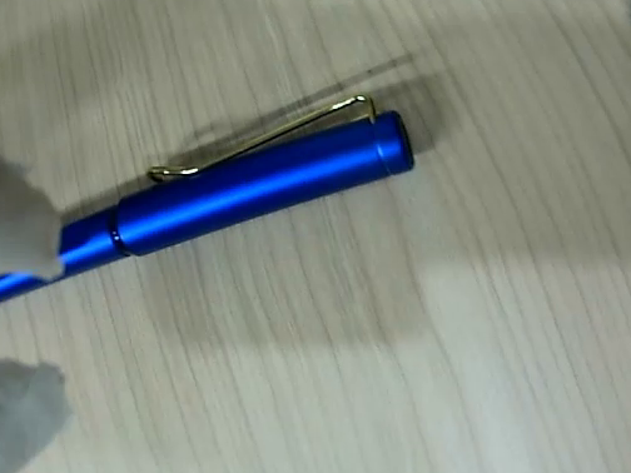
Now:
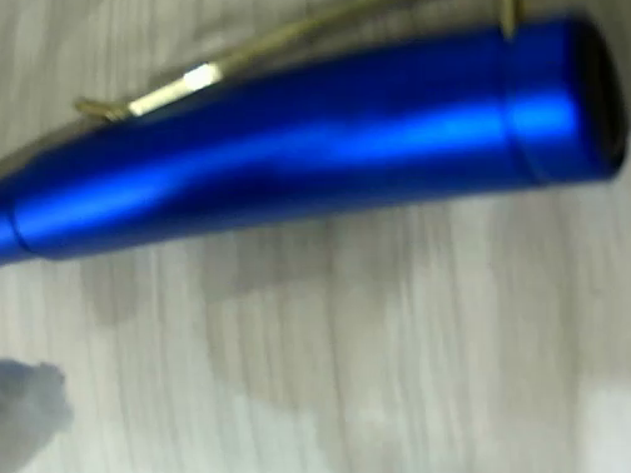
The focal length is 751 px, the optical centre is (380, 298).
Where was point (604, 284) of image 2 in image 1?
[411, 210]
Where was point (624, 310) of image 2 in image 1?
[420, 218]
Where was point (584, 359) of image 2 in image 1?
[408, 239]
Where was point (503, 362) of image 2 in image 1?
[377, 248]
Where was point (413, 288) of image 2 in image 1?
[335, 229]
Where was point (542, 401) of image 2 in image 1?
[396, 258]
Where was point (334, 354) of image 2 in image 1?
[303, 265]
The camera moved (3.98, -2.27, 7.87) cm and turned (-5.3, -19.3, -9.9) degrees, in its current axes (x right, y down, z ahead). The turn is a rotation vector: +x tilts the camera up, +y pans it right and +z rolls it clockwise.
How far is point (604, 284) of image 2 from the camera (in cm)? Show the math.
Same point in image 1: (411, 210)
Lens distortion: too large to triangulate
Estimated depth ≈ 4.8 cm
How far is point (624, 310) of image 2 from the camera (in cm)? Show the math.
Same point in image 1: (420, 218)
Lens distortion: too large to triangulate
Estimated depth ≈ 4.8 cm
